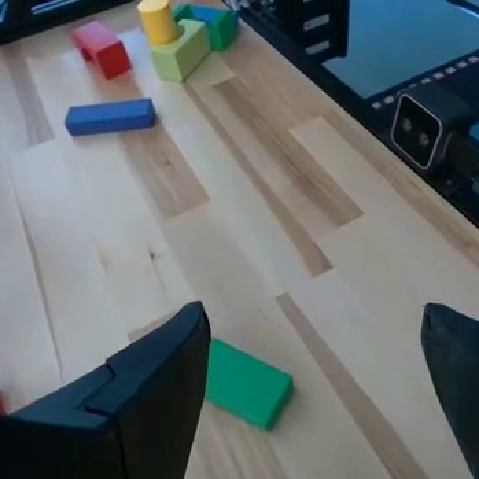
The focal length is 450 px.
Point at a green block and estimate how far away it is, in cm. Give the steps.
Position in the image: (242, 384)
Opposite edges: (229, 411), (256, 357)
Apparent size = √((256 - 229)² + (411 - 357)²) = 60 px
True size ≈ 3.1 cm
Depth = focal length · true size / apparent size = 450 · 3.1 / 60 = 23.2 cm
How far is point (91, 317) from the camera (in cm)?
28.1
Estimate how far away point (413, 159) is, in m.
0.319
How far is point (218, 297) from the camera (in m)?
0.282
